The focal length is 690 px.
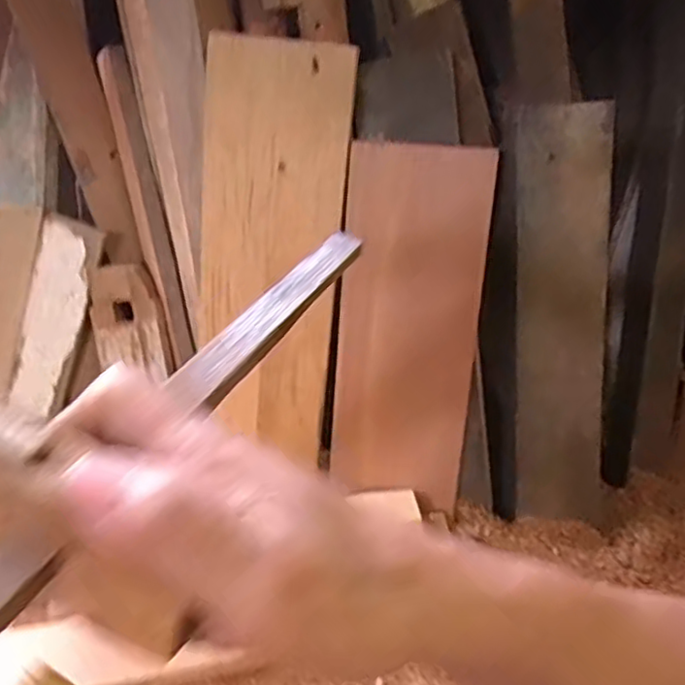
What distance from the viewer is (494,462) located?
1174mm

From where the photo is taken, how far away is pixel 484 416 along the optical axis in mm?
1156

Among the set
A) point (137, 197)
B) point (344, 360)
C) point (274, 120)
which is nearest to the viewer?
point (274, 120)

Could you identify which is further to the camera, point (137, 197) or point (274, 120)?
point (137, 197)

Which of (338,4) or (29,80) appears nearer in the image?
(338,4)

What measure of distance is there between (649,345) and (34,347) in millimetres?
1141

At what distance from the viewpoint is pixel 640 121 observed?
1.188m

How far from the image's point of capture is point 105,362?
4.236 ft

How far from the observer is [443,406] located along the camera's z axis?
1128 mm

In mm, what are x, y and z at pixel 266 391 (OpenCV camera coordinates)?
(-123, 79, 1112)

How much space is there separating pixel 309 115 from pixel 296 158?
0.061 m

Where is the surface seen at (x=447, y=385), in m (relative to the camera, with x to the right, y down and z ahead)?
(0.171, 0.070, 1.122)

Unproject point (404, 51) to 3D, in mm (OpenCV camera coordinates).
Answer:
(97, -458, 1086)

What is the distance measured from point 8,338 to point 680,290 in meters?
1.215

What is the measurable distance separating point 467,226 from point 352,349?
25.7 centimetres

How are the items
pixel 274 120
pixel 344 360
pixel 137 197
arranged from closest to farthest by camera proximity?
pixel 274 120, pixel 344 360, pixel 137 197

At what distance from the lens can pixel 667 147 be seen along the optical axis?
1.159 metres

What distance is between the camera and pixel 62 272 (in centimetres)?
125.5

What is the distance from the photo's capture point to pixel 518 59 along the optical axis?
3.490 feet

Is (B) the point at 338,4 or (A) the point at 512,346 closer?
(B) the point at 338,4

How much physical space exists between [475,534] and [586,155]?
2.019 ft

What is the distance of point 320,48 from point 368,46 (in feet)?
0.465

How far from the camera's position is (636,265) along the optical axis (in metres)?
1.249
